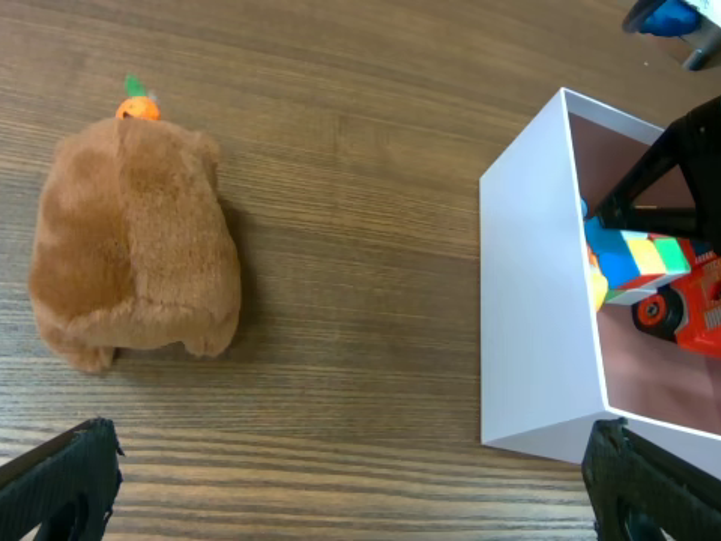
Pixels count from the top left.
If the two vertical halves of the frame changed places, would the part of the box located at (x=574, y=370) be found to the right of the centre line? No
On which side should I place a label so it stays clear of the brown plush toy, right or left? Right
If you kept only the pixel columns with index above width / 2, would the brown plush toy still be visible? No
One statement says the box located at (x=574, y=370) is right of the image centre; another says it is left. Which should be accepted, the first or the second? The first
